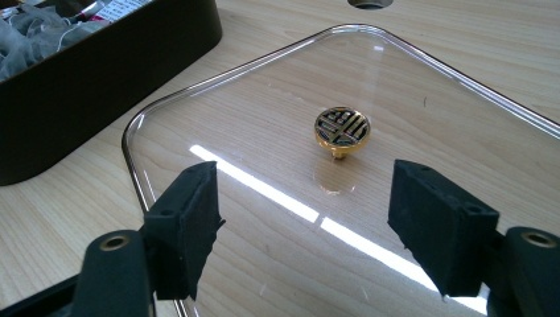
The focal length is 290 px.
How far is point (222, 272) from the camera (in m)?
0.153
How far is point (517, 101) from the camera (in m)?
0.210
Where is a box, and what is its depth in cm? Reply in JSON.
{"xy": [73, 93], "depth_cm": 19.8}
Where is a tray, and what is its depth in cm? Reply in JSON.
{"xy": [309, 258], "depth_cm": 15.4}
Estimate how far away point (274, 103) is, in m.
0.230
